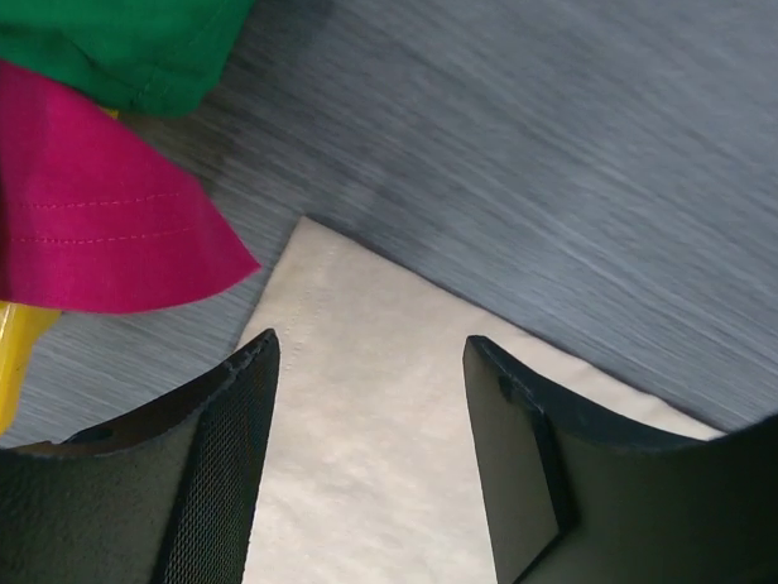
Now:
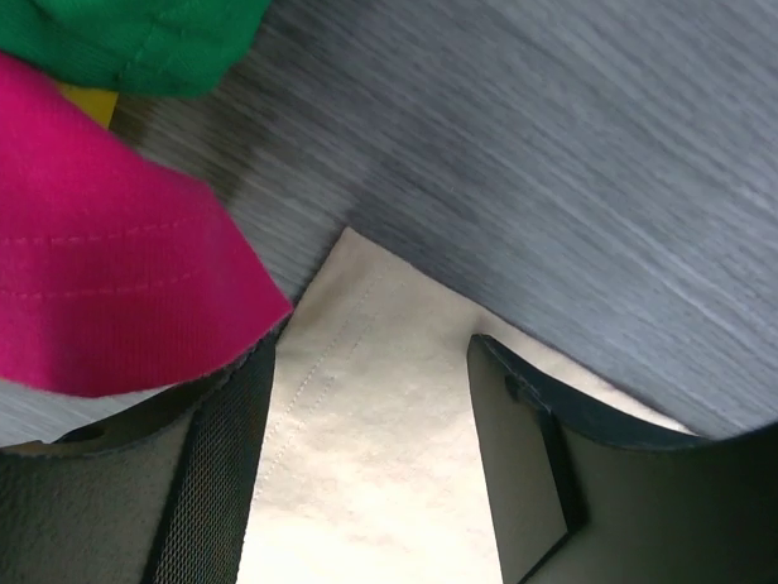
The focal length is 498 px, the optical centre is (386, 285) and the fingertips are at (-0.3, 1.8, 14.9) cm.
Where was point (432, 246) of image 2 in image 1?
[371, 227]
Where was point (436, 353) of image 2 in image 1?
[384, 316]
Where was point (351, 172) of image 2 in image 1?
[302, 172]
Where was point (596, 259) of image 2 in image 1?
[501, 229]
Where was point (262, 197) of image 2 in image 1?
[232, 196]
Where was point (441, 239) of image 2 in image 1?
[377, 221]
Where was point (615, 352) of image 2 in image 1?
[526, 305]
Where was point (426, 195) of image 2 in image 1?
[362, 186]
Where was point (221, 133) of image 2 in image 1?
[198, 147]
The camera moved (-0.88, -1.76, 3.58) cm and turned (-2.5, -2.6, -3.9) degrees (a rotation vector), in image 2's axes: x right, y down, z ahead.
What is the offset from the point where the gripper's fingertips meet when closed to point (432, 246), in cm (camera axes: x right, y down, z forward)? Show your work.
In image 1: (371, 227)
Lens distortion: small
Without the rotation = (371, 227) rotated by (2.5, 2.6, 3.9) degrees = (398, 205)
Parallax in y = 205 - 246 = -41 px
Pixels from centre = 205 - 285 = -80 px
Depth = (focal length * move down - pixels from centre * move ahead) / parallax = (498 * (-1.76) - (-80) * 3.58) / (-41) = (-876.48 - (-286.4)) / (-41) = -590.08 / (-41) = 14.4 cm
Right of the camera = (x - centre x) * depth / focal length = (432 - 386) * 14.4 / 498 = 1.3 cm
Down from the camera = (y - centre y) * depth / focal length = (246 - 285) * 14.4 / 498 = -1.1 cm
From the fingertips = (right, down, depth) - fingertips = (1.3, -1.1, 14.4) - (-0.3, 1.8, 14.9) = (1.6, -2.9, -0.5) cm
Would closing now pinch that exact spot? no
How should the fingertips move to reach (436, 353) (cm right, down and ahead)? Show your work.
In image 1: (384, 316)
Lens distortion: small
Without the rotation = (384, 316) rotated by (2.5, 2.6, 3.9) degrees = (405, 295)
Parallax in y = 295 - 353 = -58 px
Pixels from centre = 295 - 285 = 10 px
Depth = (focal length * move down - pixels from centre * move ahead) / parallax = (498 * (-1.76) - 10 * 3.58) / (-58) = (-876.48 - 35.8) / (-58) = -912.28 / (-58) = 15.7 cm
Right of the camera = (x - centre x) * depth / focal length = (436 - 386) * 15.7 / 498 = 1.6 cm
Down from the camera = (y - centre y) * depth / focal length = (353 - 285) * 15.7 / 498 = 2.1 cm
From the fingertips = (right, down, depth) - fingertips = (1.6, 2.1, 15.7) - (-0.3, 1.8, 14.9) = (1.9, 0.3, 0.8) cm
Would closing now pinch that exact spot? yes
